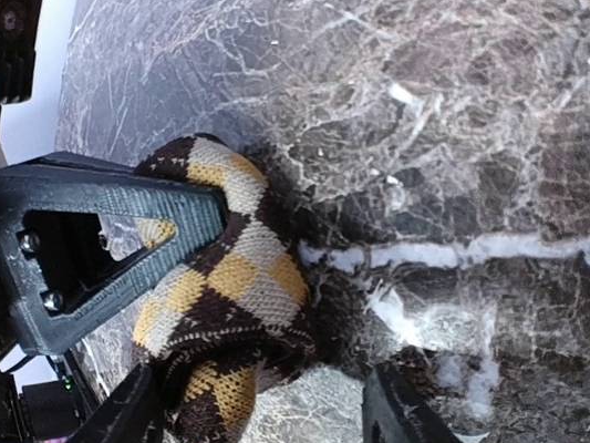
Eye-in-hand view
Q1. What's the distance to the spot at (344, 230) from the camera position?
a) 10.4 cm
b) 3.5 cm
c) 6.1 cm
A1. a

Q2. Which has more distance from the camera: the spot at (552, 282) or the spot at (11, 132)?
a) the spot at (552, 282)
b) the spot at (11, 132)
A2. b

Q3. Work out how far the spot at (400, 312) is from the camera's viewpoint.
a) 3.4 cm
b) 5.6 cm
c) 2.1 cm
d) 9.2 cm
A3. d

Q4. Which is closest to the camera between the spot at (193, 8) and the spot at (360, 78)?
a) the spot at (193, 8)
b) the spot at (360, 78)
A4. b

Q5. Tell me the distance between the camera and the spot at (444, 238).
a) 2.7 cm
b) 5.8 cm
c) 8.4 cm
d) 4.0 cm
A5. c

